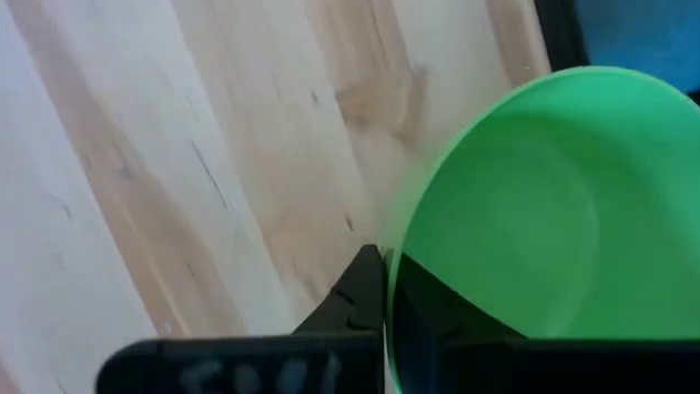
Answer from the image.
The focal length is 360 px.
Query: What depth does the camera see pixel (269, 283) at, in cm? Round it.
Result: 14 cm
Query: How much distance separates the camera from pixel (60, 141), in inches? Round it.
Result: 5 in
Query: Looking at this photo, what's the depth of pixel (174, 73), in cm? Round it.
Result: 12 cm
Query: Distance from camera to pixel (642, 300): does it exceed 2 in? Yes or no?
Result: yes
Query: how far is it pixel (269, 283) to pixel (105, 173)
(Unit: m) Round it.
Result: 0.07 m
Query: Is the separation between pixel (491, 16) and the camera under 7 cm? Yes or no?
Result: no
